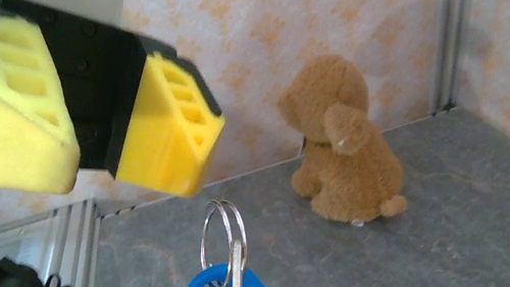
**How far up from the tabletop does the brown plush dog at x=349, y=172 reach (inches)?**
approximately 8.6 inches

